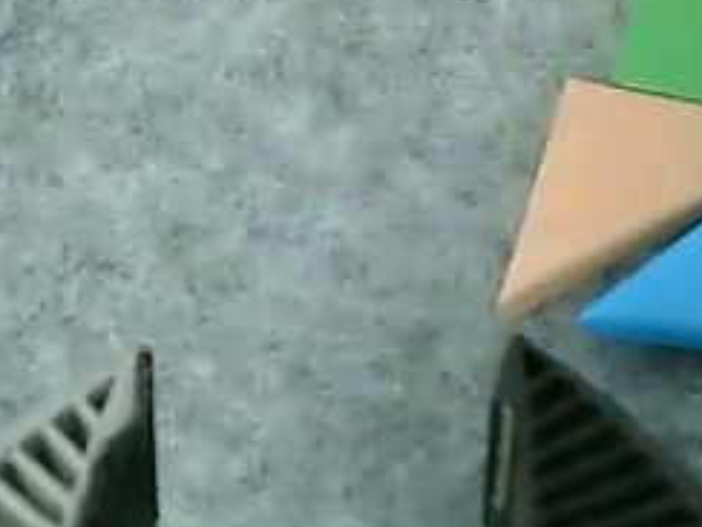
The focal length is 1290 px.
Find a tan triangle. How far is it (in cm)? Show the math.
Pixel: (640, 179)
Edges: (574, 78), (669, 236)
Size in pixels = sqrt((669 - 574)^2 + (236 - 78)^2) = 184 px
Physical size: about 2.3 cm
Distance = focal length * physical size / size in pixels = 1290 * 2.3 / 184 = 16.1 cm
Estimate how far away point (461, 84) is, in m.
0.181
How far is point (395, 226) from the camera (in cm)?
17.4
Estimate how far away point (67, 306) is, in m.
0.180
